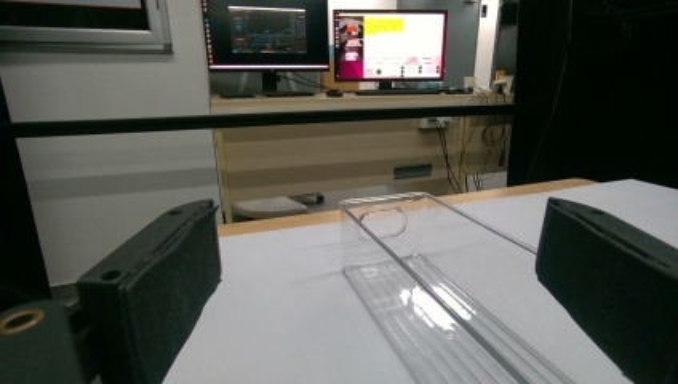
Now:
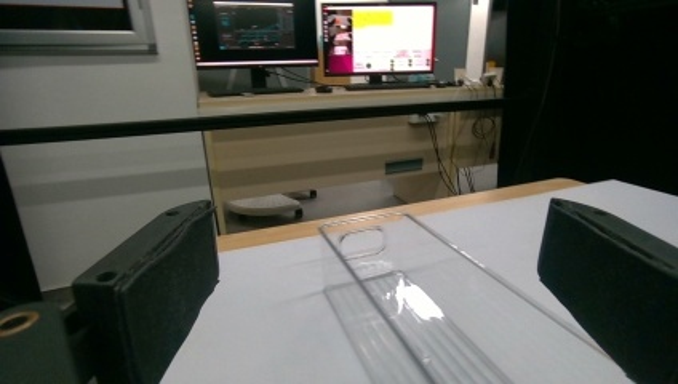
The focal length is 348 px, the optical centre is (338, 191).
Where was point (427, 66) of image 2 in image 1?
[437, 73]
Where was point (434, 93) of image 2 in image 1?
[444, 99]
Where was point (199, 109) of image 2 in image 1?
[211, 109]
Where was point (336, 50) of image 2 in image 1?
[347, 56]
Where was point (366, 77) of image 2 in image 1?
[376, 83]
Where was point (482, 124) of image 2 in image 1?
[491, 131]
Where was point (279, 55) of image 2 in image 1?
[290, 59]
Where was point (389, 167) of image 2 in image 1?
[398, 172]
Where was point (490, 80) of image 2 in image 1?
[500, 88]
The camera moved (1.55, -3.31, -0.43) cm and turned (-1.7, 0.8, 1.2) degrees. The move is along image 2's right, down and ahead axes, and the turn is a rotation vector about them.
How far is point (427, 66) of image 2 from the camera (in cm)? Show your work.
Match in image 1: (437, 73)
Lens distortion: small
With the camera's turn undone = (437, 73) rotated by (1.7, -0.8, -1.2) degrees = (430, 60)
Parallax in y = 60 − 66 = -6 px, too small to triangulate
Depth ≈ 193.4 cm
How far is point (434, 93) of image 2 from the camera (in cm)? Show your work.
Match in image 1: (444, 99)
Lens distortion: small
With the camera's turn undone = (444, 99) rotated by (1.7, -0.8, -1.2) degrees = (438, 86)
Parallax in y = 86 − 93 = -7 px, too small to triangulate
Depth ≈ 166.5 cm
